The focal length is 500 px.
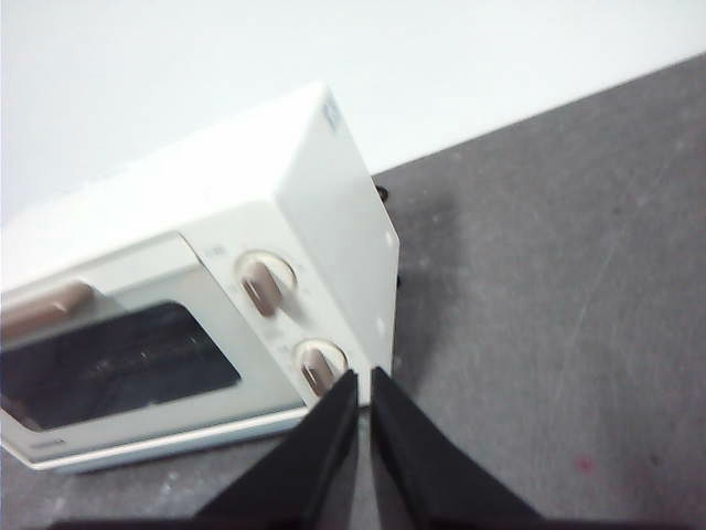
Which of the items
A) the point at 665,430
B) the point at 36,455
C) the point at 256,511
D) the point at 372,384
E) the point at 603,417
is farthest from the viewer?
the point at 36,455

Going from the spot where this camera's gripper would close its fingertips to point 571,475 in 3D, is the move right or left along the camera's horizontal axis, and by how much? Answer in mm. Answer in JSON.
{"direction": "right", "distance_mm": 122}

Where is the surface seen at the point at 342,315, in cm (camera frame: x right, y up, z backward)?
(-1.2, -3.3, -31.6)

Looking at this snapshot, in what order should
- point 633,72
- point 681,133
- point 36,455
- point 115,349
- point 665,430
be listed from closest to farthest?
point 665,430 < point 115,349 < point 36,455 < point 681,133 < point 633,72

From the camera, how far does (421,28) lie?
648 millimetres

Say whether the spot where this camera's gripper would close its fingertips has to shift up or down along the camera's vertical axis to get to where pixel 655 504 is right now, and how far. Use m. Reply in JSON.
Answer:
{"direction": "down", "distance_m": 0.097}

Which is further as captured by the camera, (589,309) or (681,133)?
(681,133)

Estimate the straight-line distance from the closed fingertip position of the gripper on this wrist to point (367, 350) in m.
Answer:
0.217

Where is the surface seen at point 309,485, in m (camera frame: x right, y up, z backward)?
(-0.008, -0.032, -0.072)

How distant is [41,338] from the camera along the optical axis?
355mm

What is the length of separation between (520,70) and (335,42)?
24.9 cm

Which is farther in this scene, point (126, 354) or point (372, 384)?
point (126, 354)

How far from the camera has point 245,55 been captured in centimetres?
68.9

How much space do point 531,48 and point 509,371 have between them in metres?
0.472

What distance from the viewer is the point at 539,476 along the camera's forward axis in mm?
300

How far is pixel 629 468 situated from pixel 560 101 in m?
0.544

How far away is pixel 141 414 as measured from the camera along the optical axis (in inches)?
16.00

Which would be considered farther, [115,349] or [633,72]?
[633,72]

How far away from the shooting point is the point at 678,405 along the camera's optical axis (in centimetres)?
29.9

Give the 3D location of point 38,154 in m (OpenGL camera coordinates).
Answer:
(-0.526, 0.178, -0.811)

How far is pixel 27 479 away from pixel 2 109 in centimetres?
57.5

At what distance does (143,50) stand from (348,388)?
2.421ft

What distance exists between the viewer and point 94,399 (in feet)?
1.318

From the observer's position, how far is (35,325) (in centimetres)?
31.0

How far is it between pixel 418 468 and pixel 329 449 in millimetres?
15

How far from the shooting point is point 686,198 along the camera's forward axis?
441mm

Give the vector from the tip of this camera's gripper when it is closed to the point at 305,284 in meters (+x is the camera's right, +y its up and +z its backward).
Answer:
(-0.036, 0.017, -0.179)
